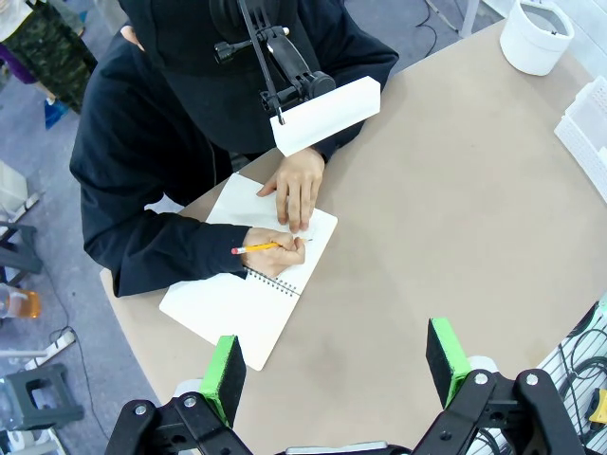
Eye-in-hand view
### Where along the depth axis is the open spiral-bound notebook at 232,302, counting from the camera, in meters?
0.555

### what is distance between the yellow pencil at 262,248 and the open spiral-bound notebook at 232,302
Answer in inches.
4.8

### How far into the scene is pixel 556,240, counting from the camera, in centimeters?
50.8

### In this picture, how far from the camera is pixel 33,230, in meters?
1.646

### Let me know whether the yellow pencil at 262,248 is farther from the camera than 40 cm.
Yes.

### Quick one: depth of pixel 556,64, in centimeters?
58.3

